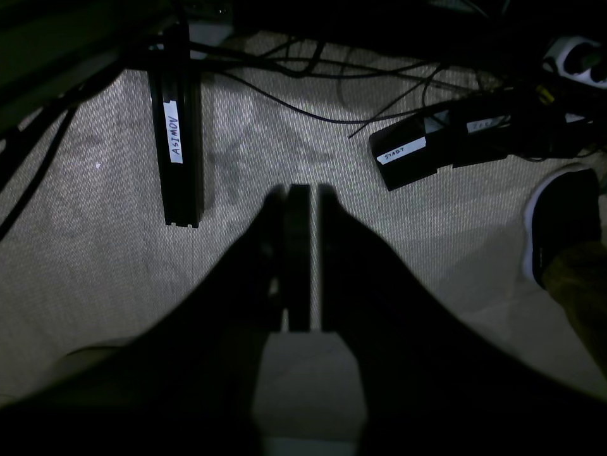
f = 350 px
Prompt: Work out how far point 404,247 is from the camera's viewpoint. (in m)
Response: Its depth is about 0.760 m.

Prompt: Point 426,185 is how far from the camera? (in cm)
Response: 66.3 cm from the camera.

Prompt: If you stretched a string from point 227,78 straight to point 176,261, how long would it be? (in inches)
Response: They're about 16.5 in apart.

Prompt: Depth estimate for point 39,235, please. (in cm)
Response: Its depth is about 74.1 cm.

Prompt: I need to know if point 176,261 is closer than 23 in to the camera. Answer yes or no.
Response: No.

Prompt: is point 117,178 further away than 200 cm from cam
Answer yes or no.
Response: No.

